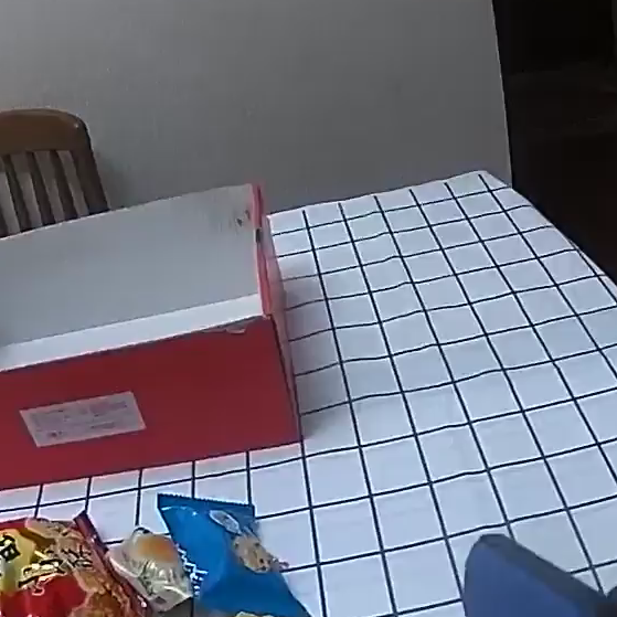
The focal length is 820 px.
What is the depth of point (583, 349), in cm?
57.0
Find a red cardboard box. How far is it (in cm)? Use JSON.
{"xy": [88, 300], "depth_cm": 74.7}
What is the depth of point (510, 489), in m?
0.484
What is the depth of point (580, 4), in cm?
289.2
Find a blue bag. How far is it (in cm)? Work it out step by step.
Pixel: (229, 564)
Endpoints: (191, 581), (261, 543)
Span in the image = sqrt((261 - 191)**2 + (581 - 543)**2) = 80 px
Physical span ~ 4.6 cm
Distance = focal length * physical span / span in the image = 820 * 4.6 / 80 = 47.1 cm
